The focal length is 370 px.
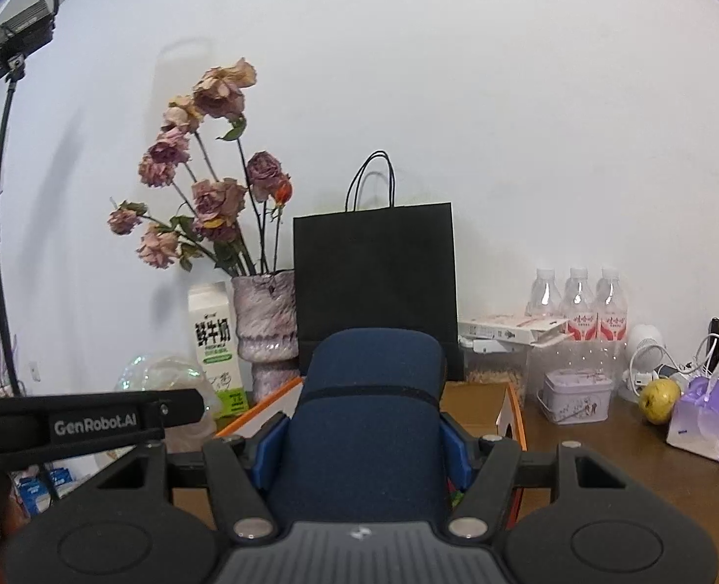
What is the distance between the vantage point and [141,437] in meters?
0.097

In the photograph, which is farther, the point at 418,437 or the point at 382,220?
the point at 382,220

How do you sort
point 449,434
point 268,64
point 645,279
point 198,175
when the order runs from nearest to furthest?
point 449,434 → point 645,279 → point 268,64 → point 198,175

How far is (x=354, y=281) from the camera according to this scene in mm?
560

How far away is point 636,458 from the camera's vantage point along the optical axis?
333 millimetres

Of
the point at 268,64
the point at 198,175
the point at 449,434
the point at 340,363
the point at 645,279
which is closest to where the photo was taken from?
the point at 449,434

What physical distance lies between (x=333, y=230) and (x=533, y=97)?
44.8 cm

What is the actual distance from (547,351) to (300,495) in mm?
554

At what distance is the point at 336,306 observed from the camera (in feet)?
1.876

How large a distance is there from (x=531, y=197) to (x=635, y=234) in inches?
8.49

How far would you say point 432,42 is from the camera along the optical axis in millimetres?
582

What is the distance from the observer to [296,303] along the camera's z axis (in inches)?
23.24

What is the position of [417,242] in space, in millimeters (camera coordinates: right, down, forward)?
(83, -72, 523)

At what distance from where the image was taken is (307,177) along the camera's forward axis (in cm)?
67.9

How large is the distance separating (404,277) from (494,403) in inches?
9.03

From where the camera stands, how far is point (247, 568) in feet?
0.133

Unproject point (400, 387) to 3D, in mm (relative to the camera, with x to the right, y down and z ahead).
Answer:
(16, 36, 135)

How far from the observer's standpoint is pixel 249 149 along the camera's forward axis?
27.72 inches

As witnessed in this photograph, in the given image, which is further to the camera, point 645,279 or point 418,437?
point 645,279

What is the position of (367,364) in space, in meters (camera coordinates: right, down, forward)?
(0.003, 0.030, 0.149)

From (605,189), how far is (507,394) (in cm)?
41.7

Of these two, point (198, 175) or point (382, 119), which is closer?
point (382, 119)

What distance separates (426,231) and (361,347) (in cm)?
38.5
